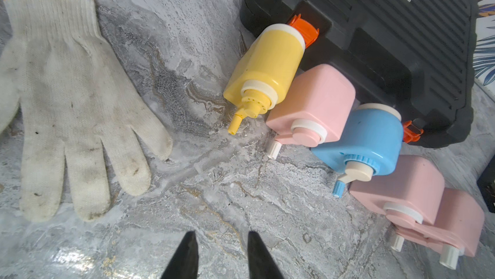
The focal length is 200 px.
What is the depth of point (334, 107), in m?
0.197
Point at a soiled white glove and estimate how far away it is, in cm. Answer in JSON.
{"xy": [68, 97], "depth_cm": 18.2}
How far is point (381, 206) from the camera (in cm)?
26.1
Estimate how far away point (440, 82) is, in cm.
26.4
